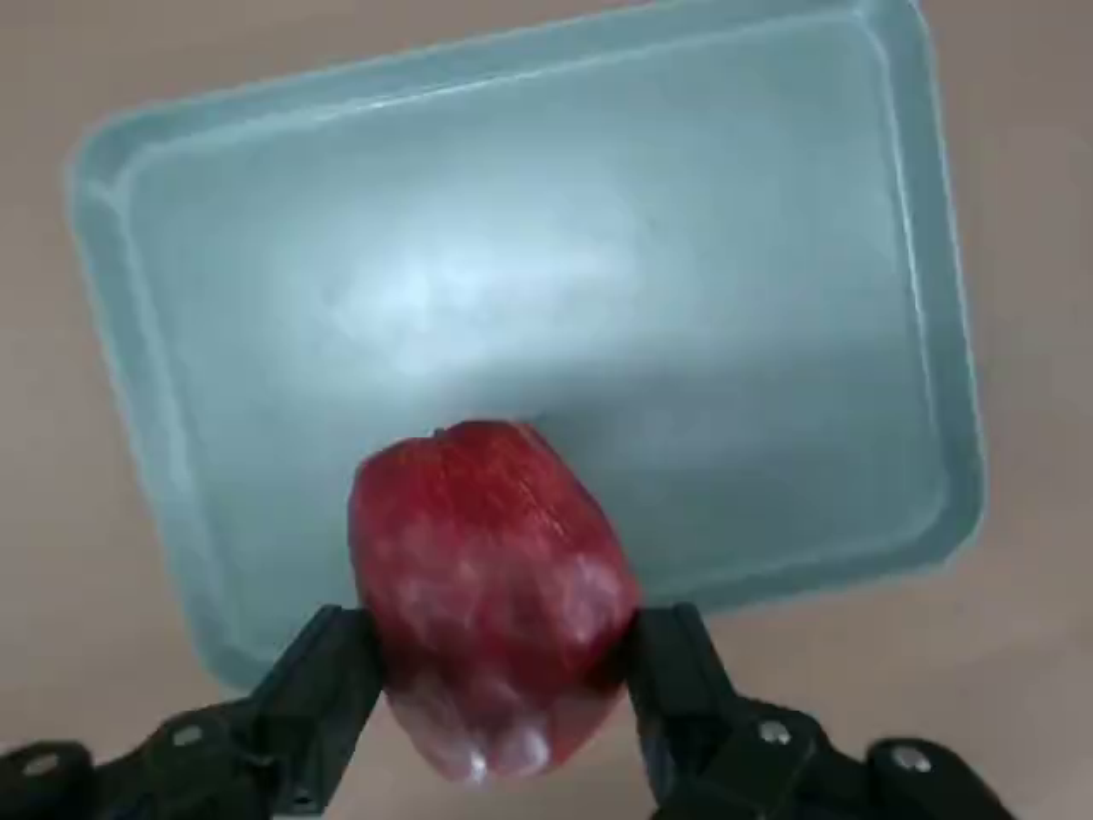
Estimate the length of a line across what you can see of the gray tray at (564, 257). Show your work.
Physical span ≈ 36.3 cm
Edge pixels: (125, 414), (959, 254)
Span in pixels = √((959 − 125)² + (414 − 254)²) = 849 px
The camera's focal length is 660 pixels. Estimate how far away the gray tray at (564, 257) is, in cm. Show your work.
Depth = focal length × physical span / span in pixels = 660 × 36.3 / 849 = 28.2 cm
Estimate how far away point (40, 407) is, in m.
0.281
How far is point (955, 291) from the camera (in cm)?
28.1
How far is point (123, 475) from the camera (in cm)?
28.6
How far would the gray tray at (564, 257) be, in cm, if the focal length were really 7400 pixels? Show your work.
Depth = focal length × physical span / span in pixels = 7400 × 36.3 / 849 = 316.4 cm
